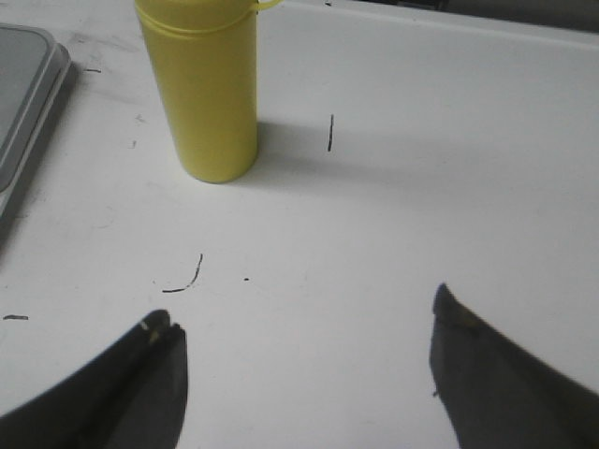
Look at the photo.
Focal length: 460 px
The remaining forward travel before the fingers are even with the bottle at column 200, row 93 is 17.5 cm.
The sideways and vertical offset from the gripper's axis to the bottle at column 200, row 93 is 5.9 cm to the left and 4.3 cm up.
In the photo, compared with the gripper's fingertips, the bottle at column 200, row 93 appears higher.
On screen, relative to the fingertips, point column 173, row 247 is higher.
